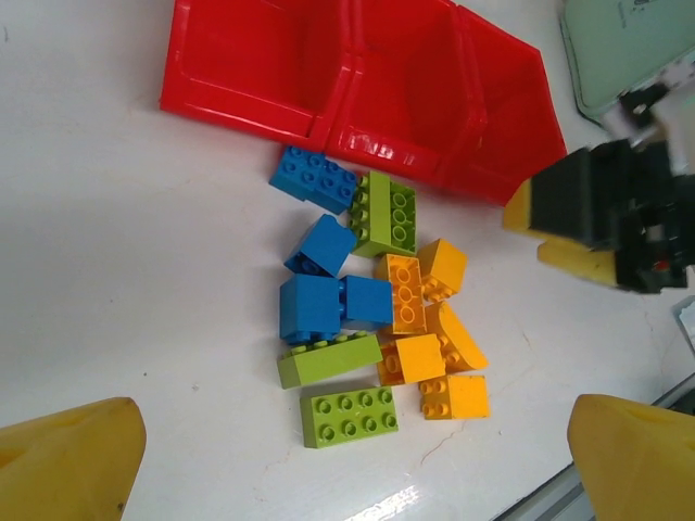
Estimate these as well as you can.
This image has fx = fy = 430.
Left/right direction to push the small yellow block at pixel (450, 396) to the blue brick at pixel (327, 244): left.
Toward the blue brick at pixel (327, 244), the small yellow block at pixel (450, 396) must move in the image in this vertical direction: up.
